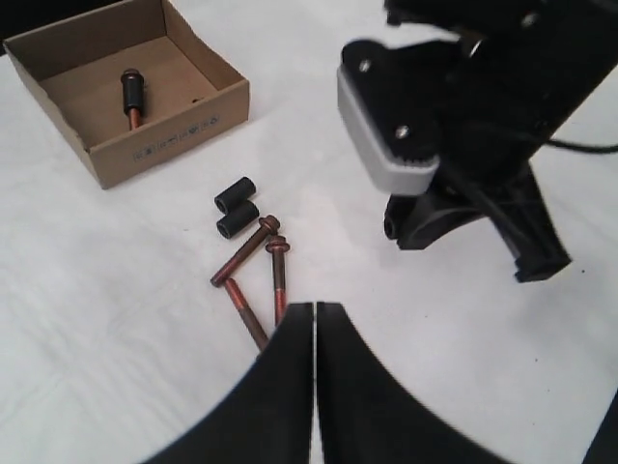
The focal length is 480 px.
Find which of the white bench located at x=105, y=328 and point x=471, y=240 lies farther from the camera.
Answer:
Between the white bench located at x=105, y=328 and point x=471, y=240, the greater distance from the camera belongs to point x=471, y=240.
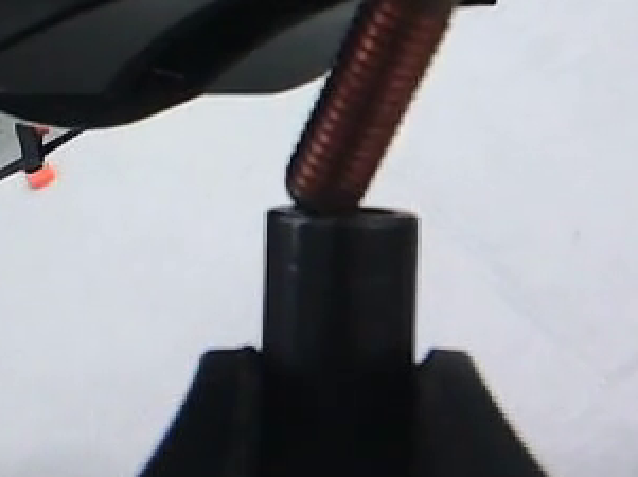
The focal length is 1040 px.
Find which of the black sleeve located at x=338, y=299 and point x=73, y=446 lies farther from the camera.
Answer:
Between the black sleeve located at x=338, y=299 and point x=73, y=446, the greater distance from the camera belongs to point x=73, y=446.
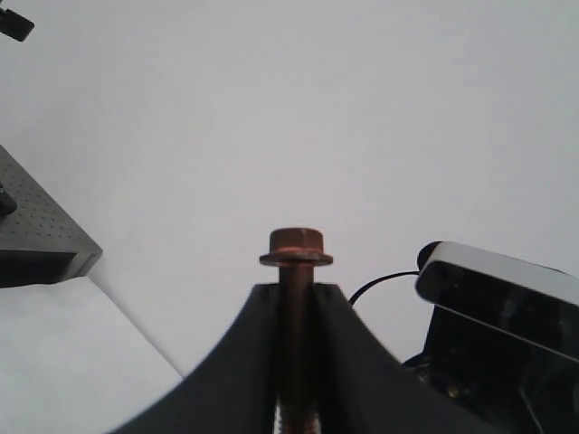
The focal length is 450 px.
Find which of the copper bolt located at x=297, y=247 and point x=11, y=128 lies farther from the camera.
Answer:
Between the copper bolt located at x=297, y=247 and point x=11, y=128, the greater distance from the camera belongs to point x=11, y=128.
